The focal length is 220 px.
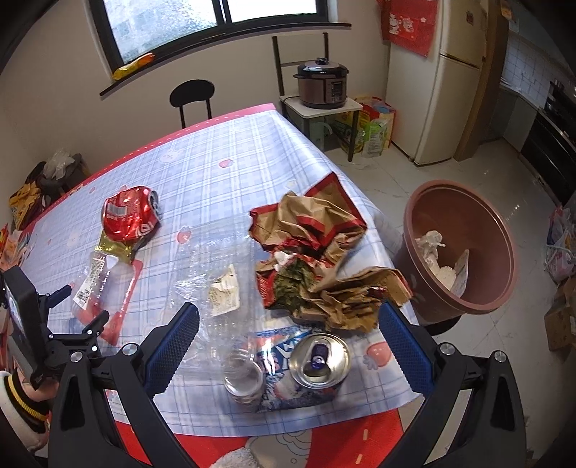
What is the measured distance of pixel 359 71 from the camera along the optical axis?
120.0 cm

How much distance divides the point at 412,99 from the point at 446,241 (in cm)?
121.6

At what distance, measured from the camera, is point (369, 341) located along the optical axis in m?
0.181

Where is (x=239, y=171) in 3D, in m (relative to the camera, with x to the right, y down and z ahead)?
(-0.080, -0.117, 0.362)

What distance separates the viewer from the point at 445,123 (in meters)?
1.047

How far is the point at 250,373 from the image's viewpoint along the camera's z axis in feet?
0.569

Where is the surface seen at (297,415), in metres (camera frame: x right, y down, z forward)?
(0.011, 0.172, 0.166)

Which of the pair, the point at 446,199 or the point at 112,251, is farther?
the point at 446,199

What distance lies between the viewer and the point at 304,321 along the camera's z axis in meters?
0.209

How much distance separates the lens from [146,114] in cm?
96.6

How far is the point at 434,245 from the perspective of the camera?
1.354 feet

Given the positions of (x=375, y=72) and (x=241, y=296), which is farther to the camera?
(x=375, y=72)

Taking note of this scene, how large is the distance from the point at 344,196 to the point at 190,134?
0.460m

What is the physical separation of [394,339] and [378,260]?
5.06 inches

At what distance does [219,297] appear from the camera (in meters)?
0.230

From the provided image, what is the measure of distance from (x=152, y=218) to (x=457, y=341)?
122.8cm

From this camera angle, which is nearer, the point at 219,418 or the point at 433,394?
the point at 433,394

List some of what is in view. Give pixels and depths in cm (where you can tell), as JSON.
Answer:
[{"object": "upright silver can", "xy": [320, 360], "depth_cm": 16.7}, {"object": "blue-white wrapper", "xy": [277, 346], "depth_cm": 20.0}, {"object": "small glass jar", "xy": [243, 378]}]
